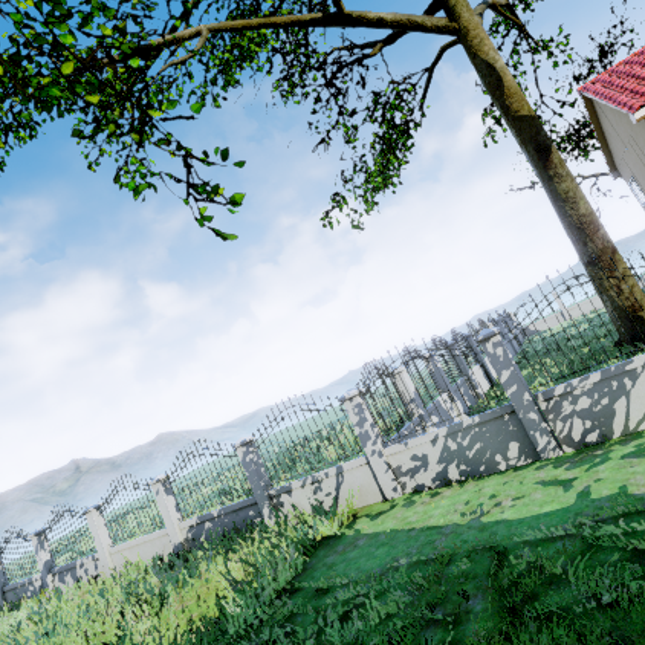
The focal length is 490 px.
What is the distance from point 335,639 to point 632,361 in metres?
6.30

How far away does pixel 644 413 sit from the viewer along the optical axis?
27.6 feet

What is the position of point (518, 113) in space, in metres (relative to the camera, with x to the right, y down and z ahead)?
(6.26, -6.75, 15.84)

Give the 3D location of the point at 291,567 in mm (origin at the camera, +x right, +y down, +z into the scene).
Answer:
(-570, 4131, 8526)

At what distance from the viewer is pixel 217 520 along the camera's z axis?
12.6 meters

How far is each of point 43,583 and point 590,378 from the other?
17.6 m

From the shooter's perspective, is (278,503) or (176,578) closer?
(176,578)

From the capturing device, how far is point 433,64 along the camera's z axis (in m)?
20.0

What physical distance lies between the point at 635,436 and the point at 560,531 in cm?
321

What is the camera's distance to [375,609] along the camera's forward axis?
5.73 m

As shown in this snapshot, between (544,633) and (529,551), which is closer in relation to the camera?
(544,633)

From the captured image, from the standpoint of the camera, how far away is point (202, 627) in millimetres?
7546

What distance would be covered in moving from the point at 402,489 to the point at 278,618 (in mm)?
4195

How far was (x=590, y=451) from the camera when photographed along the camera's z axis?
8.23 metres

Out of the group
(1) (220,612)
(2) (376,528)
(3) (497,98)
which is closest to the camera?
(1) (220,612)

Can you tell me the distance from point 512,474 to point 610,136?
20240 millimetres

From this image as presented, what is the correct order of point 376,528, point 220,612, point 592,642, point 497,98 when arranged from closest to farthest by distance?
point 592,642 → point 220,612 → point 376,528 → point 497,98

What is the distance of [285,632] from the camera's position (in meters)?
6.39

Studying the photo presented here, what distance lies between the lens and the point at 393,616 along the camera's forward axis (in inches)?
221

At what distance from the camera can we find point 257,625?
6.95m

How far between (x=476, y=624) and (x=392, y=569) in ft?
6.96

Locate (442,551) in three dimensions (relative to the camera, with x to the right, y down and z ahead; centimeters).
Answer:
(151, 291, 658)
